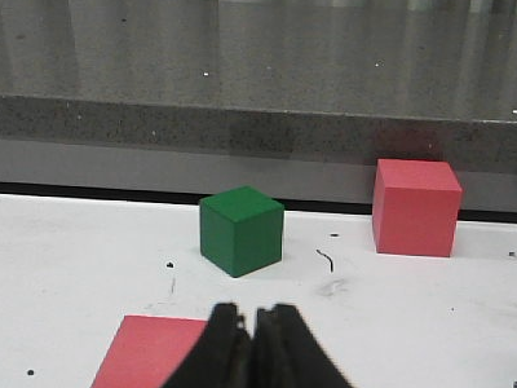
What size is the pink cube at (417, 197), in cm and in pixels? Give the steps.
Physical size ≈ 7.9 cm
Endpoints: (414, 253), (419, 160)
Size in pixels = √((419 - 414)² + (253 - 160)²) = 93 px
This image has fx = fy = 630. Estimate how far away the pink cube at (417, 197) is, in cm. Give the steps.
Distance = focal length × physical size / size in pixels = 630 × 7.9 / 93 = 53.5 cm
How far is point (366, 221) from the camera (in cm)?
56.8
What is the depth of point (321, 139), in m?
0.557
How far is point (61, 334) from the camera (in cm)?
41.1
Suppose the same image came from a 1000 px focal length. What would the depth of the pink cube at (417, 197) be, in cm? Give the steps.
Distance = focal length × physical size / size in pixels = 1000 × 7.9 / 93 = 84.9 cm
